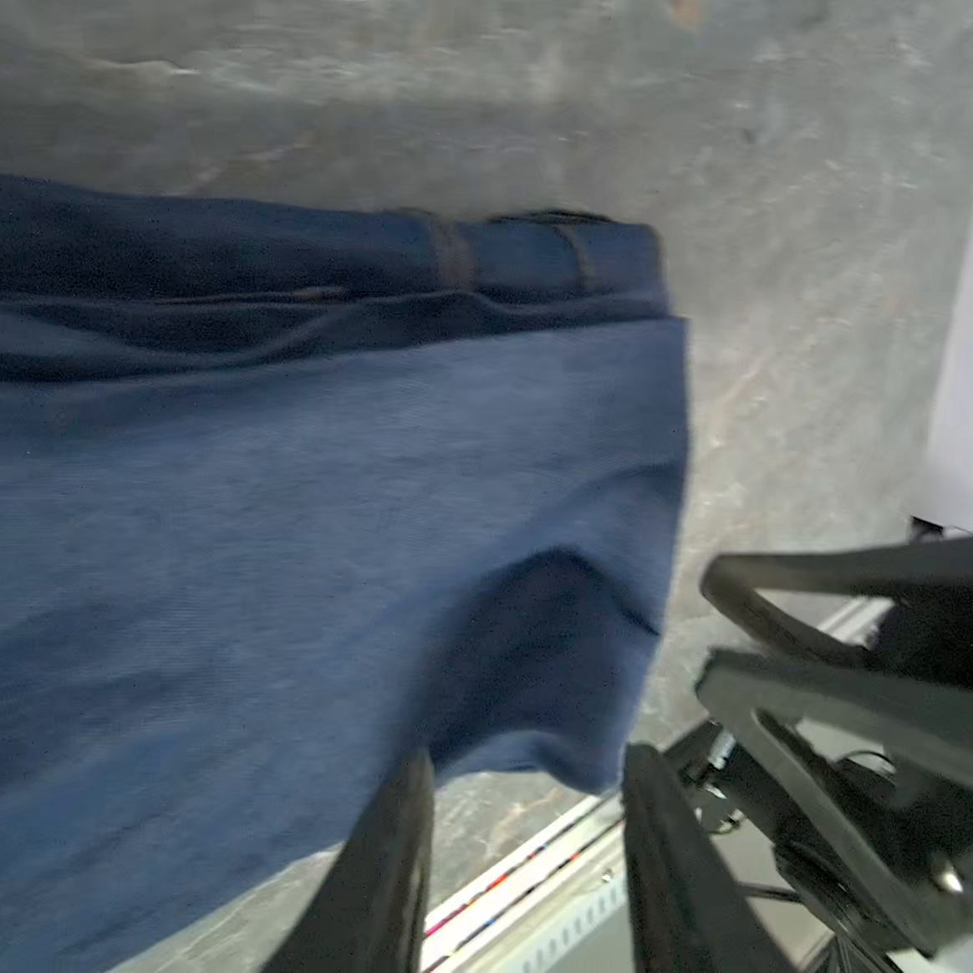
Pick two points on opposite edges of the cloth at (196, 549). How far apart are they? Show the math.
Real size ~ 21.6 cm
Endpoints: (196, 200), (196, 918)
Apparent size = 918 - 200 = 718 px
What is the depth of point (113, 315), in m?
0.142
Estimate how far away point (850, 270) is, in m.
0.369
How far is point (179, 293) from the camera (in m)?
0.156
